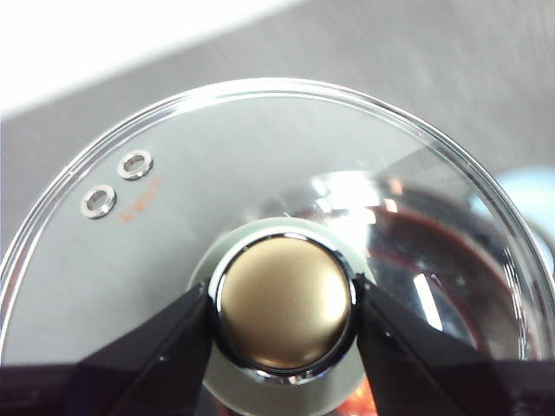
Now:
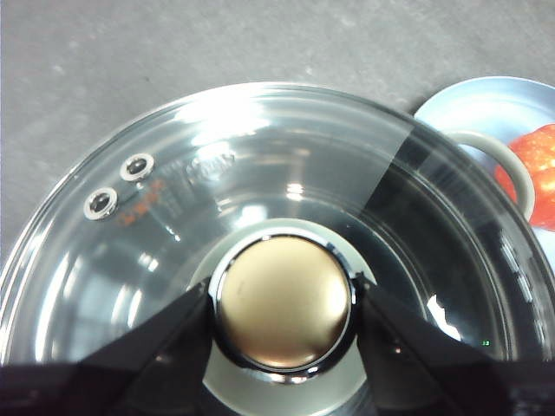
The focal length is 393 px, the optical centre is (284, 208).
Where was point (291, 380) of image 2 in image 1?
moved
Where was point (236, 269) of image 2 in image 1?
moved
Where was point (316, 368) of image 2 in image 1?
moved
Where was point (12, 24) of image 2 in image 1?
hidden
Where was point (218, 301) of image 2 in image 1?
moved
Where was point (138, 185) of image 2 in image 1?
moved
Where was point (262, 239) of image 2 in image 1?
moved
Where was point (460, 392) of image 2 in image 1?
on the gripper
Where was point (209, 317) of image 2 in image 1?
on the gripper
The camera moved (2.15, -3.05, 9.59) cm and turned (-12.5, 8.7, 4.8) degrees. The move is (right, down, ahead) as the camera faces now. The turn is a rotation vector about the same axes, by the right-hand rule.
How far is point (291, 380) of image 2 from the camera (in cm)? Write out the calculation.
Same point in image 1: it moved, so can't triangulate
Depth by eye ≈ 11.4 cm
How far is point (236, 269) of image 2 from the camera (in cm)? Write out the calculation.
Same point in image 1: it moved, so can't triangulate
Depth by eye ≈ 12.2 cm
